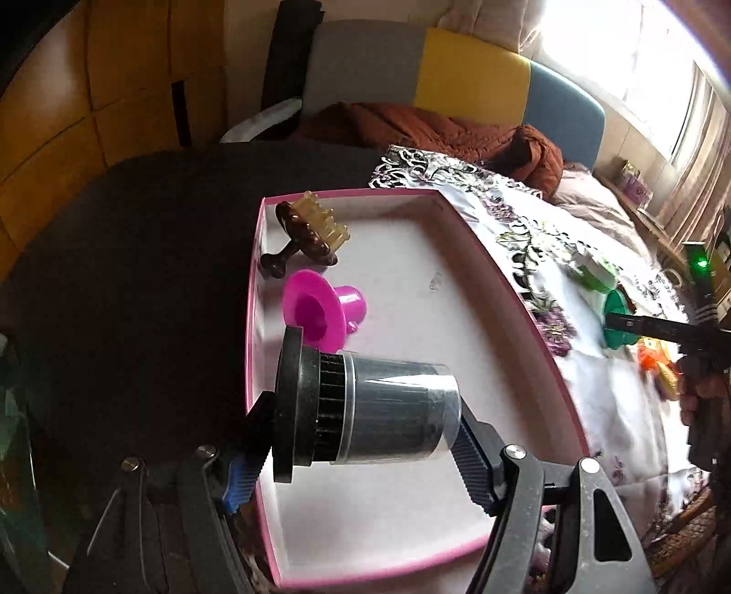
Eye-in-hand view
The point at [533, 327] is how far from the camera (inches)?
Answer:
Close to 6.8 in.
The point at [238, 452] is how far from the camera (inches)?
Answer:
Close to 2.8 in.
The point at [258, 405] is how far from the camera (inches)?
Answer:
Close to 3.6 in.
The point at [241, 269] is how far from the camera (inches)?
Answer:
Close to 8.9 in.
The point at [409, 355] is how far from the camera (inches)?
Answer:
Close to 7.4 in.
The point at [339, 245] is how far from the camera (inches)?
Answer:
Close to 8.4 in.
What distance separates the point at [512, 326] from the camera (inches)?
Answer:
I'd estimate 7.6 in.
